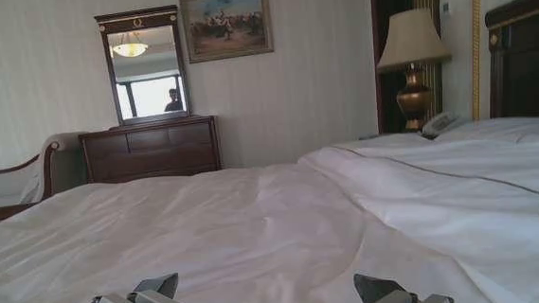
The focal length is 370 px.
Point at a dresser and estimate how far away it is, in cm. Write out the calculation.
Pixel: (179, 146)
Edges: (85, 160), (217, 141)
Span in the image = √((217 - 85)² + (160 - 141)²) = 133 px
Actual span ≈ 113.8 cm
Depth = focal length · actual span / span in the image = 370 · 113.8 / 133 = 316.6 cm
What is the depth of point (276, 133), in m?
3.65
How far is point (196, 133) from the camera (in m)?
3.15
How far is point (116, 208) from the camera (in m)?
1.11
